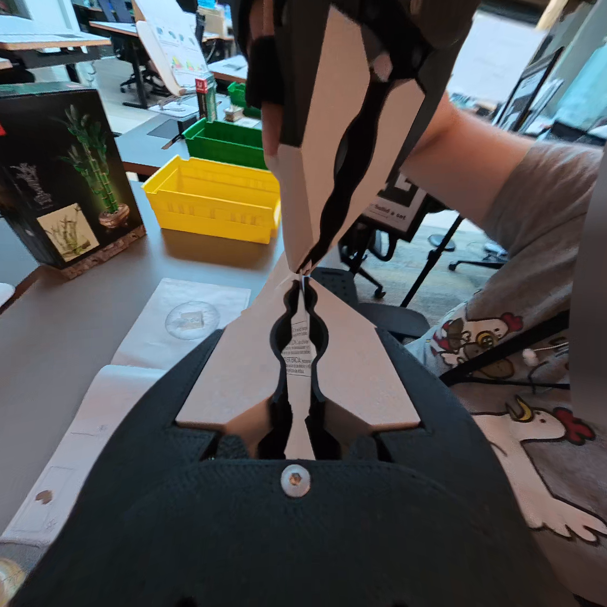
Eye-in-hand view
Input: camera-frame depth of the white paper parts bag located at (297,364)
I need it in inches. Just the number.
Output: 7.5
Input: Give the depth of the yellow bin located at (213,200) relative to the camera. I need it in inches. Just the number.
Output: 21.7
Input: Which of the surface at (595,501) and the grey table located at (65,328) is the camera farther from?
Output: grey table located at (65,328)
